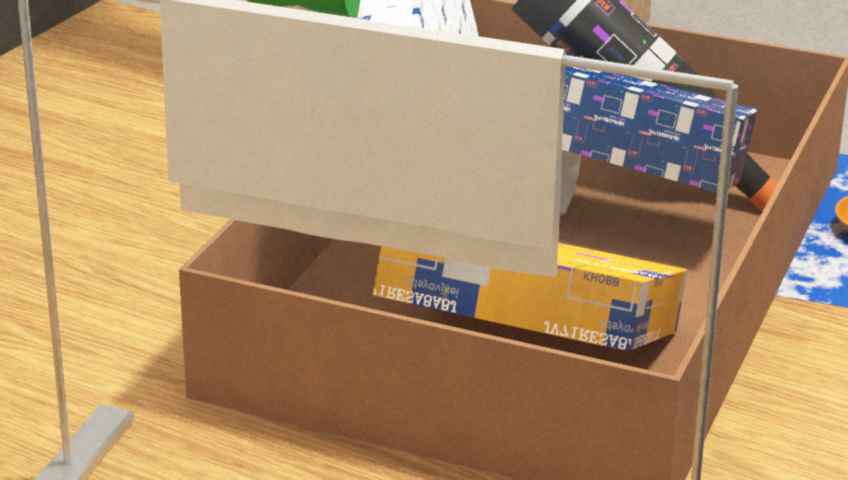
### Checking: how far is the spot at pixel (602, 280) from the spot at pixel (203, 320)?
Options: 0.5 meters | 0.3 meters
0.3 meters

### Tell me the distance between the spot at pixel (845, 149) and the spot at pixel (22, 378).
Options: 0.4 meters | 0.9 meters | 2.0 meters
2.0 meters

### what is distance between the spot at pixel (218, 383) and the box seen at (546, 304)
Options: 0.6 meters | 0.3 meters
0.3 meters

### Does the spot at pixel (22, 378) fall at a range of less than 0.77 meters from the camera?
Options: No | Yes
No

